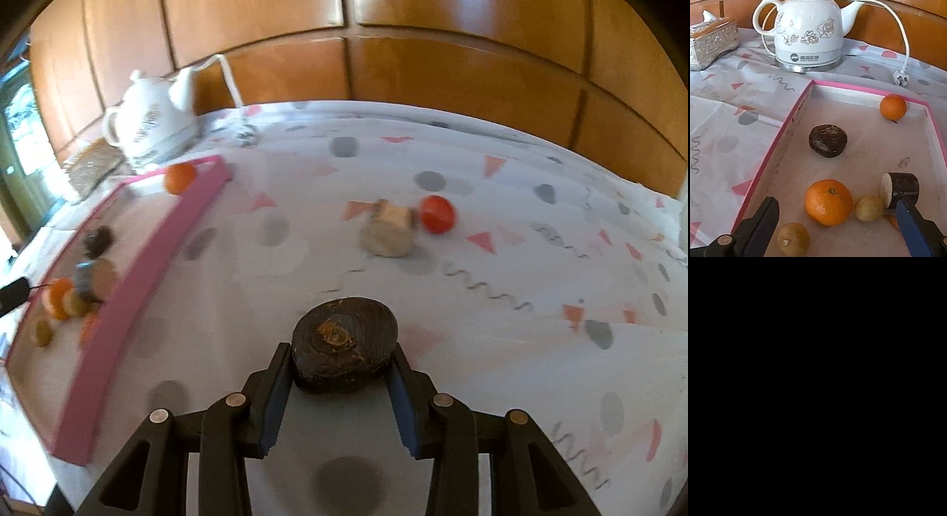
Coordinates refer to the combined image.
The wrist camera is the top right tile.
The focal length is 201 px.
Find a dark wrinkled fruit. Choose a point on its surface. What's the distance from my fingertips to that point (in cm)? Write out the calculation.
Where the fingertips would meet: at (836, 197), depth ~ 13.1 cm
Dark wrinkled fruit: at (828, 140), depth ~ 21.4 cm
Forward = object depth - fingertip depth = 21.4 - 13.1 = 8.3 cm
Right of the fingertips ~ -0.9 cm
Down from the fingertips ~ -4.0 cm
Straight-line distance = sqrt(forward**2 + right**2 + down**2) = sqrt(8.3**2 + (-0.9)**2 + (-4.0)**2) = 9.3 cm
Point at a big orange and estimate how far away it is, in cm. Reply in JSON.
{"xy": [829, 201], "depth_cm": 15.2}
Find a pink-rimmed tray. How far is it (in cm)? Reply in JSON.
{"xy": [871, 146], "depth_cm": 24.6}
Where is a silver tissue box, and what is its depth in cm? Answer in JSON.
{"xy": [706, 44], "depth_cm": 36.6}
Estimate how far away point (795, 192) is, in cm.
19.0
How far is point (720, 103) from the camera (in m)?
0.288
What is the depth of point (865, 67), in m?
0.423
